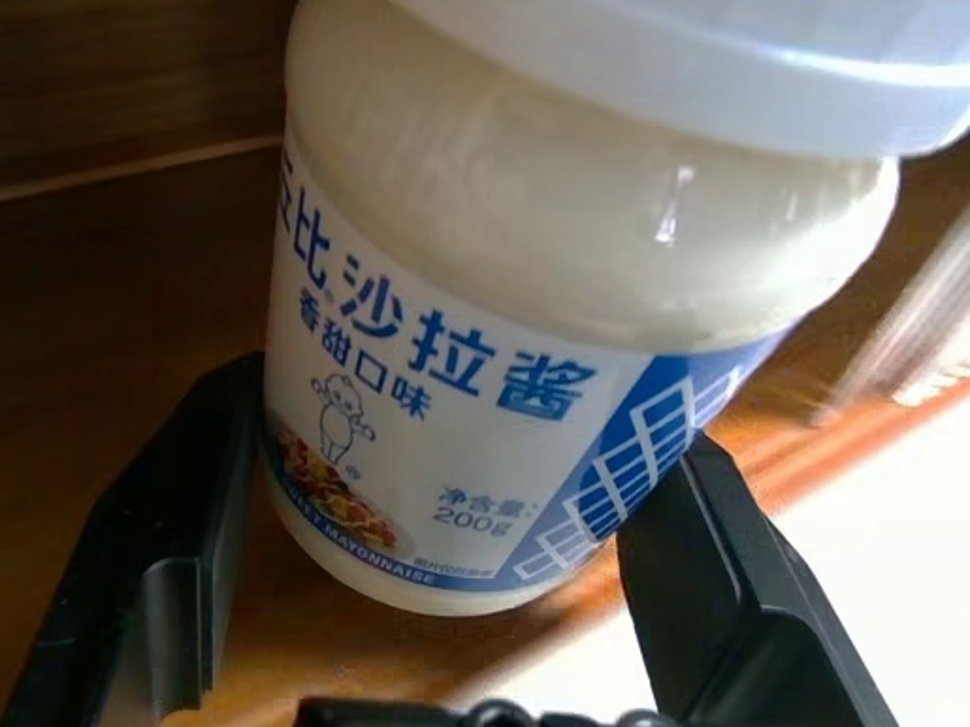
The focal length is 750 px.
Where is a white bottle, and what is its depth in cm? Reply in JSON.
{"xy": [605, 119], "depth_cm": 5.4}
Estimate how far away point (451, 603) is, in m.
0.093
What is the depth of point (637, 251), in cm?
5.6
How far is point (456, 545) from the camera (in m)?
0.083
